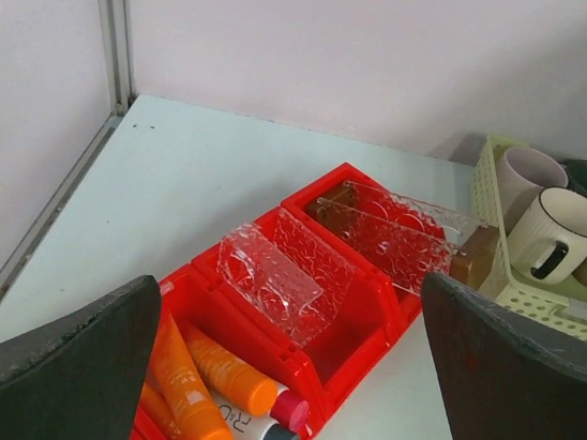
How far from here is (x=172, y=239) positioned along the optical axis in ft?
1.76

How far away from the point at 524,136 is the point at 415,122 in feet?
0.56

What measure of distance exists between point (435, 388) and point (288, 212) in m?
0.23

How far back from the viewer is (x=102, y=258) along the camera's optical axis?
500 millimetres

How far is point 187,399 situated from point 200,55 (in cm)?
52.1

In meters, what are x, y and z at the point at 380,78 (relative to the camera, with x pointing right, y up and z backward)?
(0.128, 0.207, -0.678)

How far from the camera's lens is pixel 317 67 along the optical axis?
67.8 cm

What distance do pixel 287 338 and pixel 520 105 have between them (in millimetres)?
528

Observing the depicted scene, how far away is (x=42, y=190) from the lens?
0.57m

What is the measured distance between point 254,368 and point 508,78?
1.814ft

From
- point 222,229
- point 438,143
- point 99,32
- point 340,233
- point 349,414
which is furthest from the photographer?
point 438,143

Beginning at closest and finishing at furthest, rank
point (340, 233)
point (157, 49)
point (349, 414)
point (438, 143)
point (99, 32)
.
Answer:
point (349, 414) < point (340, 233) < point (99, 32) < point (157, 49) < point (438, 143)

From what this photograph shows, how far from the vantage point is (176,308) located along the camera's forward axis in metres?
0.42

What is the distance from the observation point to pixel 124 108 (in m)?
0.74

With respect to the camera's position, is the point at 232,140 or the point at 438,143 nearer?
the point at 232,140

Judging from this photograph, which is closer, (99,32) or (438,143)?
(99,32)

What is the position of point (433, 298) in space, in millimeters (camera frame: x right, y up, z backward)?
(41, -23, -136)

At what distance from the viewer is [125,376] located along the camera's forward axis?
0.388ft

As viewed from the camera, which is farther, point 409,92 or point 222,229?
point 409,92

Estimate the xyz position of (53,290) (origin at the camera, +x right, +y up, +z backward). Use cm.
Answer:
(-24.3, -7.2, -46.2)

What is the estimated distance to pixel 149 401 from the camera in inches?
13.84

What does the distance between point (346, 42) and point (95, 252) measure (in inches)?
16.99

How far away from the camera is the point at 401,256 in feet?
1.55
